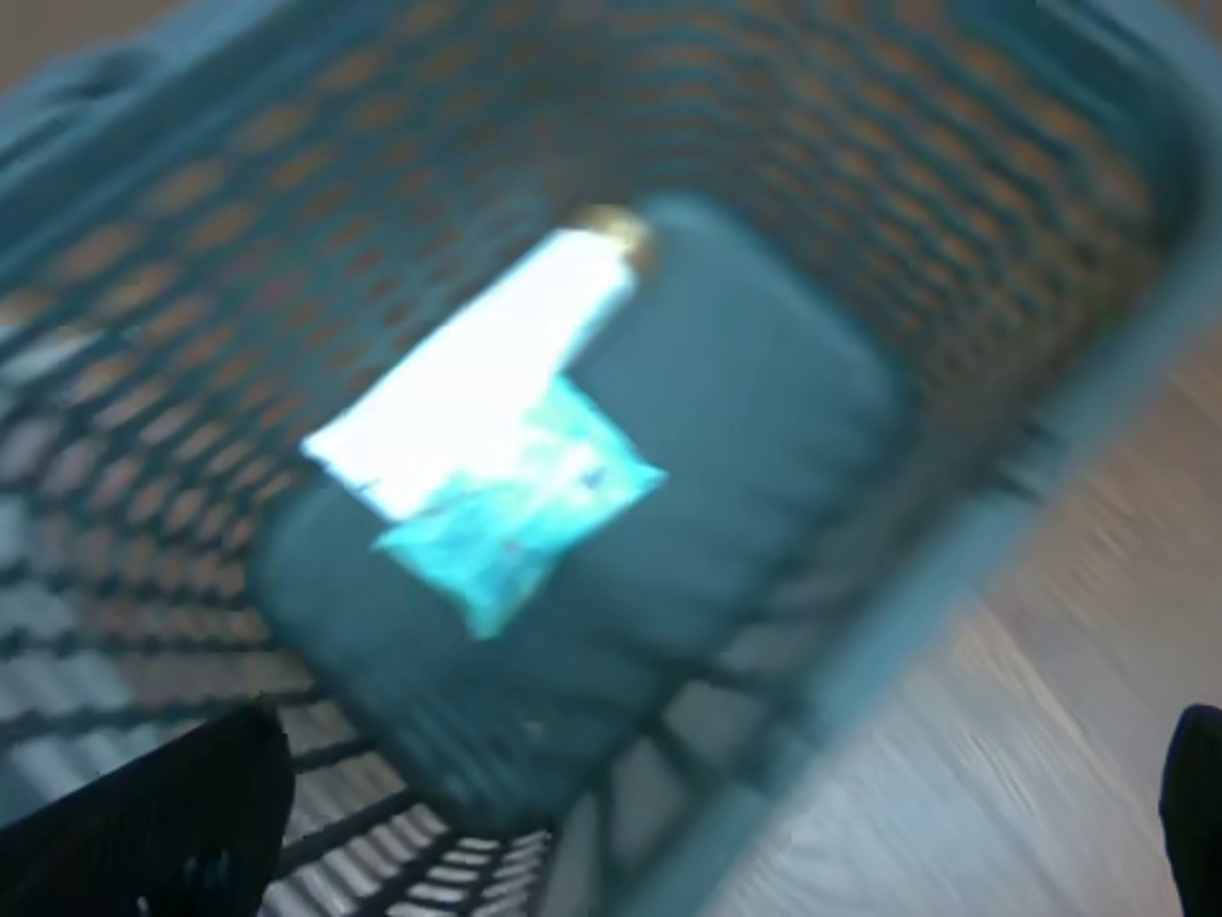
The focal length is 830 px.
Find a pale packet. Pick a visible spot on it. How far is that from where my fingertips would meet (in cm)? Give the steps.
Where the fingertips would meet: at (704, 753), depth ≈ 9.5 cm
Pale packet: at (523, 508), depth ≈ 46.6 cm
Ahead = object depth − fingertip depth = 46.6 − 9.5 = 37.1 cm
Right of the fingertips ≈ -10.6 cm
Down from the fingertips ≈ -0.7 cm
Distance = √(ahead² + right² + down²) = √(37.1² + (-10.6)² + (-0.7)²) = 38.6 cm
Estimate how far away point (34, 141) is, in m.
0.252
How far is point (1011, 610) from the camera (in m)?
0.501
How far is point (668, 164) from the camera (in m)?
0.492
